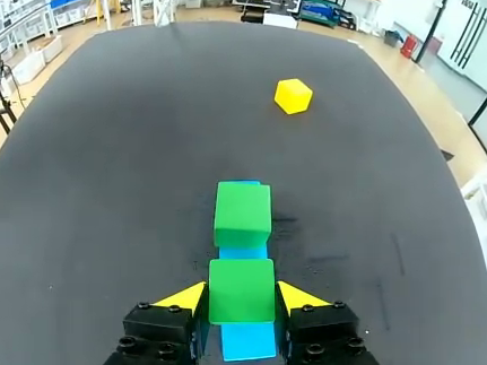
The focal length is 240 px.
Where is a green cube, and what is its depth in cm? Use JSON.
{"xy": [241, 285], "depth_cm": 10.1}
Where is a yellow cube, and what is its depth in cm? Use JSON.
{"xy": [294, 96], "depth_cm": 25.0}
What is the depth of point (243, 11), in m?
2.759
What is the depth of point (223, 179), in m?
0.210
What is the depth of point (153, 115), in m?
0.244
